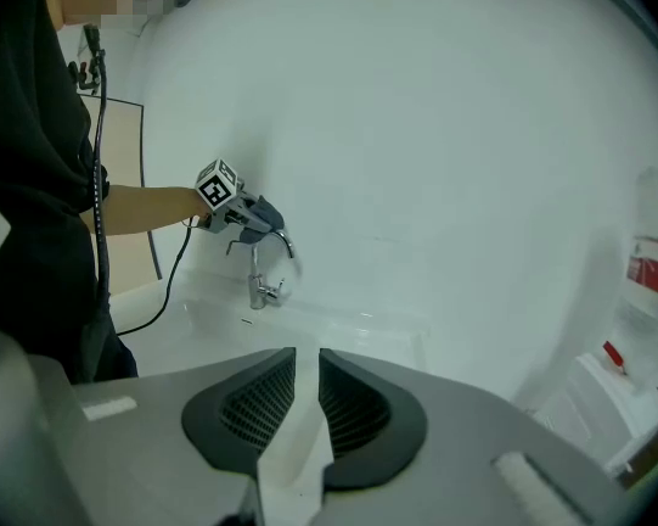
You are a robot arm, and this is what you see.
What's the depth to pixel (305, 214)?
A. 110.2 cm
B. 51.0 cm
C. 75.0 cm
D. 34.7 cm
B. 51.0 cm
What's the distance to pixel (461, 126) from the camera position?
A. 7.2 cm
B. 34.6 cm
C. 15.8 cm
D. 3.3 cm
B. 34.6 cm
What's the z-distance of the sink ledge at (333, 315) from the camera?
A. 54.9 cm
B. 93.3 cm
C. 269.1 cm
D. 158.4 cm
A. 54.9 cm
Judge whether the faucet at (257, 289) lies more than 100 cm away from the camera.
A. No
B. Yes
A. No
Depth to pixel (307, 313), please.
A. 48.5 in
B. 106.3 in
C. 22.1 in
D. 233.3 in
C. 22.1 in
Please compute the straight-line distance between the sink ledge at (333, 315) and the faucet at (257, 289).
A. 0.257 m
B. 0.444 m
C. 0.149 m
A. 0.257 m
